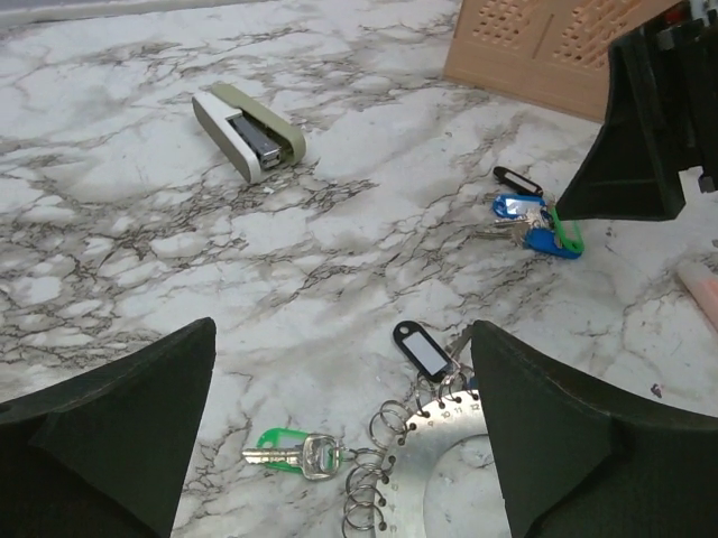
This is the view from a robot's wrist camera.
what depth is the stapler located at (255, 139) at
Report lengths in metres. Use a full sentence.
In this image, the depth of the stapler located at (255, 139) is roughly 0.361 m.
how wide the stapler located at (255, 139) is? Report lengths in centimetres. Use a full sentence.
For the stapler located at (255, 139), the width is 5.1 cm.
